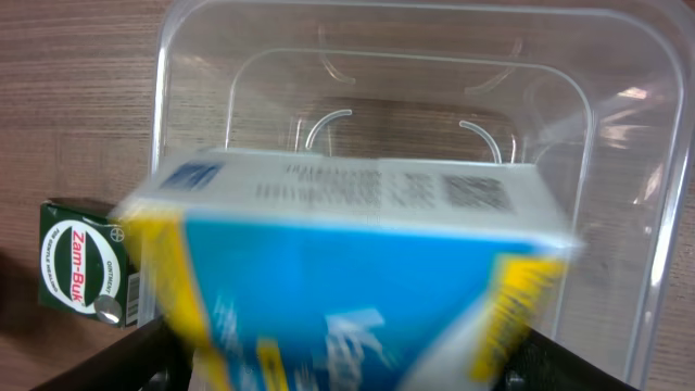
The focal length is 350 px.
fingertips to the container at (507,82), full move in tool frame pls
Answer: 3.2 inches right, 2.0 inches up and 4.3 inches forward
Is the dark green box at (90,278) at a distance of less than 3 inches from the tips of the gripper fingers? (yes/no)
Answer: no
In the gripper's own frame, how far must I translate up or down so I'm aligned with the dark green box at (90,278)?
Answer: 2.1 inches down
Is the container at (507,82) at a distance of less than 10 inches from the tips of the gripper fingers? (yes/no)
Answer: yes
